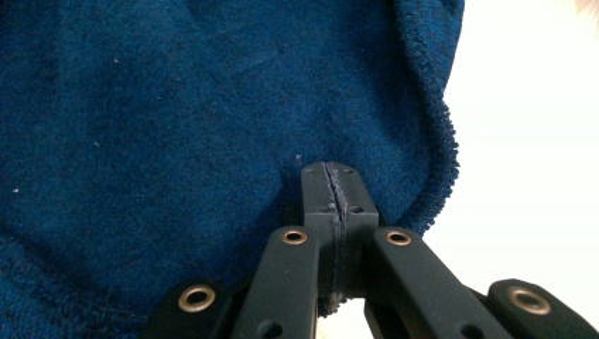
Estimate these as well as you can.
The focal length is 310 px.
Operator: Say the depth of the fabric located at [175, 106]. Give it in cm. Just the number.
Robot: 10.4
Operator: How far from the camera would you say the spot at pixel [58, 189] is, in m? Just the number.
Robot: 0.095
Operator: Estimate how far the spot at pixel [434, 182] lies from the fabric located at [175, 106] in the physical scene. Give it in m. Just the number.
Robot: 0.094
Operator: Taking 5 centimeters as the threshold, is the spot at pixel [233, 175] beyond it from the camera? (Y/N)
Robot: Y
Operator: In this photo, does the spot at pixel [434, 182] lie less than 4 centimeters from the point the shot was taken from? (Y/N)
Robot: N
